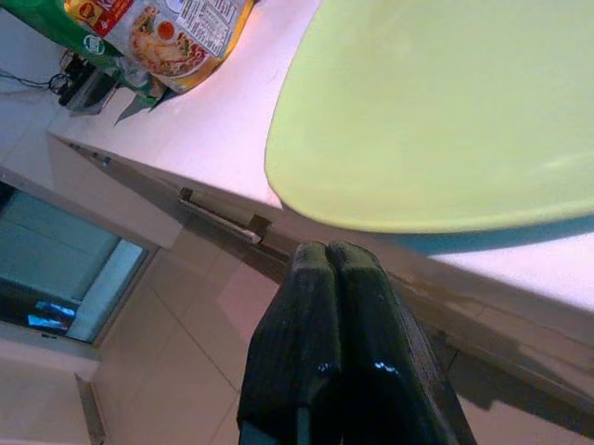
> Guess how far the point at (291, 29) is from the lens. I need it in centimetres. Number only.
26.5
> Guess how far the point at (241, 87) is from the lens. I need it in centimetres. Number only.
27.7
> Guess how far the point at (236, 193) is from the lens. I need it in centimetres. Number only.
20.9
> Guess how far the point at (320, 166) is from the lens. I need it in centimetres. Number only.
15.5
> Guess how far the point at (91, 103) is from the lens. I need it in centimetres. Number only.
74.4
> Guess how far the point at (200, 98) is from the lens. I need it in centimetres. Number only.
32.7
